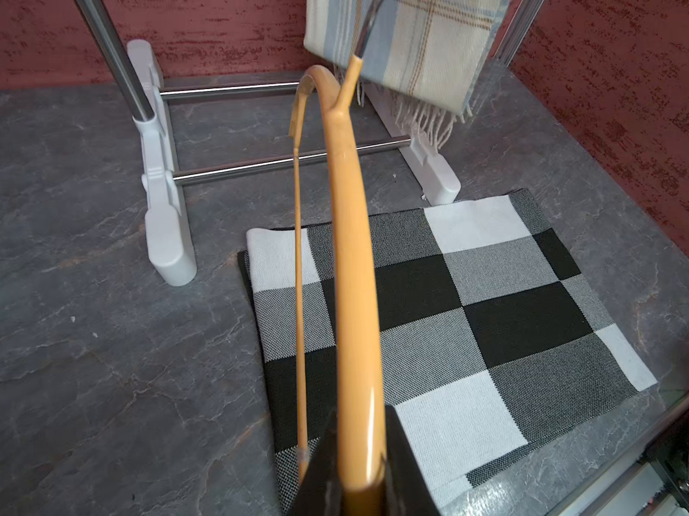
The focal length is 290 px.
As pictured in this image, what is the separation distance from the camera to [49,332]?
0.985ft

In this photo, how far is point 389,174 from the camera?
464 mm

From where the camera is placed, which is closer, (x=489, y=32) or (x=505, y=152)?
(x=489, y=32)

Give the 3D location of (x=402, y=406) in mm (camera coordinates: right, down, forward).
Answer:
(60, 143, 296)

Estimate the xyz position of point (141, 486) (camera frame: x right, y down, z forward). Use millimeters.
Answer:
(-168, 178, 254)

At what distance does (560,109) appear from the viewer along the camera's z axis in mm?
661

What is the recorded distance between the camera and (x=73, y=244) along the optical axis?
34.5 centimetres

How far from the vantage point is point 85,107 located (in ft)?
1.454

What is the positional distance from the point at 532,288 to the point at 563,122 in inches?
20.37

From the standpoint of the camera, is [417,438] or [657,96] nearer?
[417,438]

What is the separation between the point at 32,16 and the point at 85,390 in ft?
1.554

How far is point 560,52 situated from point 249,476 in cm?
92.9

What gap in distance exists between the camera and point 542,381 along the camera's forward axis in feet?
1.073

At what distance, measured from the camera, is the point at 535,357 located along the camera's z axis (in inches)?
13.39

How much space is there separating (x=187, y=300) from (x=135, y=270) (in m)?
0.069

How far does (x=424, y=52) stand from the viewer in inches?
12.72

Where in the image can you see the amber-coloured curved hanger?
(351,267)

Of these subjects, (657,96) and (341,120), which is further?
(657,96)
